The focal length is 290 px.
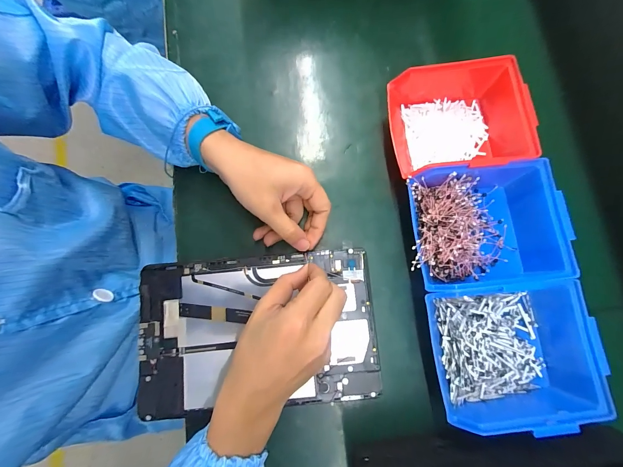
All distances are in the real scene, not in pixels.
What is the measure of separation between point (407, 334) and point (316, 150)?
0.803 feet

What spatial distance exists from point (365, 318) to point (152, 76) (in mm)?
313

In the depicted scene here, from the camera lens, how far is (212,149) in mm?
272

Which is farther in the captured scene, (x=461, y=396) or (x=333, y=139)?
(x=333, y=139)

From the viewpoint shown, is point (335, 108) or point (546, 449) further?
point (335, 108)

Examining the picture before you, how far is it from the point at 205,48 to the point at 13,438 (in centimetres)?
44.0

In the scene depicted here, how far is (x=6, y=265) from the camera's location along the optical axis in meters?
0.231

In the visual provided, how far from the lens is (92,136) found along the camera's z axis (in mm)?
945

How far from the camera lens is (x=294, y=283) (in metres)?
0.281

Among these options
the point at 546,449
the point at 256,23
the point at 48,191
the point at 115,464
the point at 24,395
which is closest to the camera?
the point at 24,395

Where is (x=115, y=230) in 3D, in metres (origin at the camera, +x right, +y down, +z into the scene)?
(-0.239, -0.003, 0.354)

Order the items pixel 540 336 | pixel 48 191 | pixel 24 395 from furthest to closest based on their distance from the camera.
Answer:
1. pixel 540 336
2. pixel 48 191
3. pixel 24 395

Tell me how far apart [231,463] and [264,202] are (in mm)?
216

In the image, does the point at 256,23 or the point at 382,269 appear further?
the point at 256,23

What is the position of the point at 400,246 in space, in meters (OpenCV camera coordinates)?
(0.106, 0.015, 0.345)

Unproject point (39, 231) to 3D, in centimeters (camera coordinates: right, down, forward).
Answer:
(-25.7, -0.2, 27.5)

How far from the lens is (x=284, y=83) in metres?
0.381

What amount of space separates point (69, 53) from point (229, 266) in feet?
0.856

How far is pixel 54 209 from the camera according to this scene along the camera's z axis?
0.295 meters

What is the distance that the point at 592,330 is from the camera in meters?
0.262

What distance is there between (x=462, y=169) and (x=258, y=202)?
206 mm

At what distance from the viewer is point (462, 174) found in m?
0.300

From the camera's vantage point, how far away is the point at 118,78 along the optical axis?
270mm
